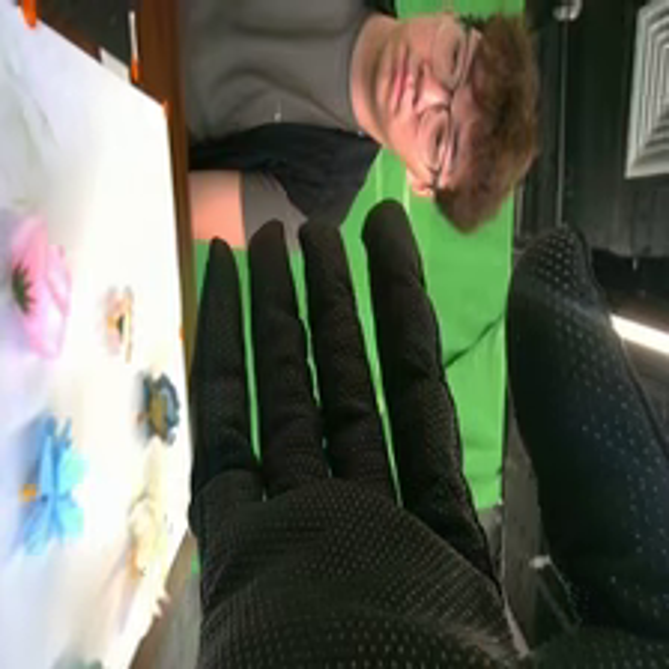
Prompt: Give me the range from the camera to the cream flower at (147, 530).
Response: 30.4 centimetres

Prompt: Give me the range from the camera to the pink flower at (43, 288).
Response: 19.2 centimetres

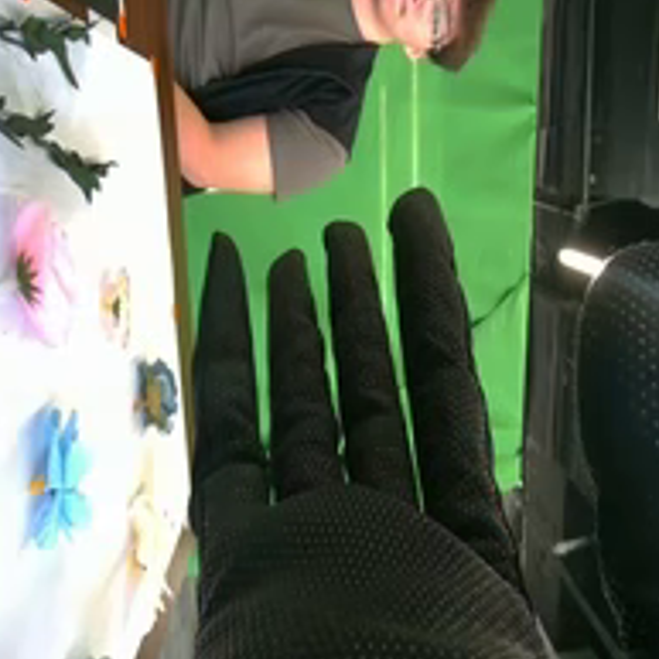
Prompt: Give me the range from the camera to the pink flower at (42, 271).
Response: 21.9 centimetres

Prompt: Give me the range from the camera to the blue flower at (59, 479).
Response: 23.3 centimetres

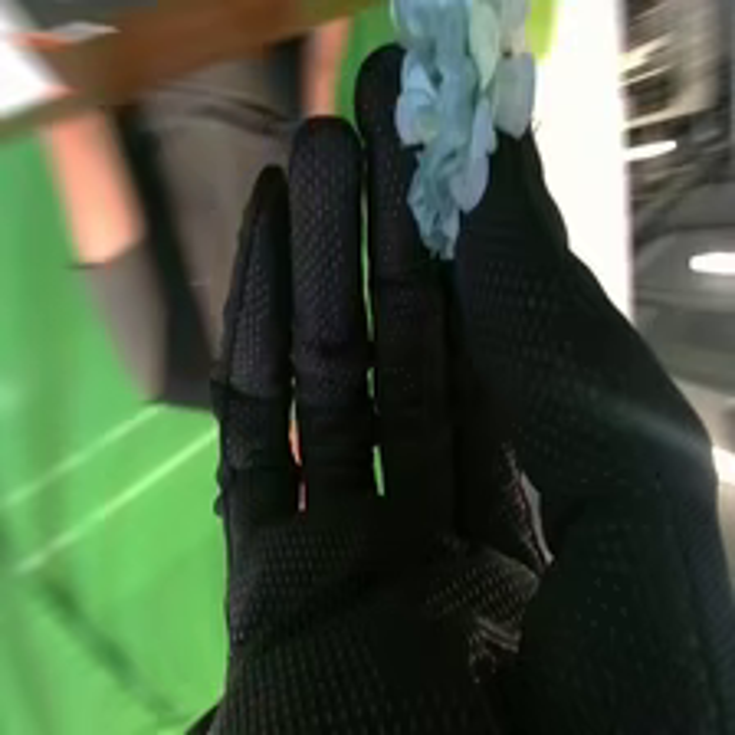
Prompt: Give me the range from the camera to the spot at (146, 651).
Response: 126.5 centimetres

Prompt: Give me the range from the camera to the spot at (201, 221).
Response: 71.4 centimetres

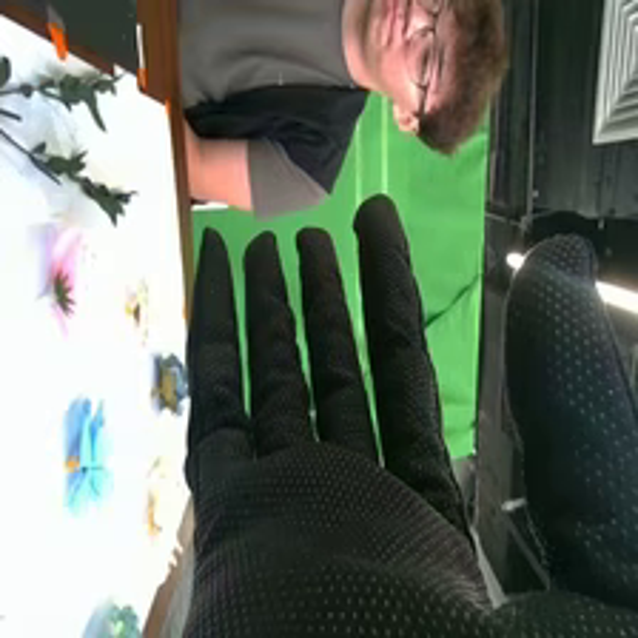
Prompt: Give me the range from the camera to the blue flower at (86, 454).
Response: 22.3 centimetres

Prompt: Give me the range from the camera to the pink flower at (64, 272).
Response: 21.4 centimetres

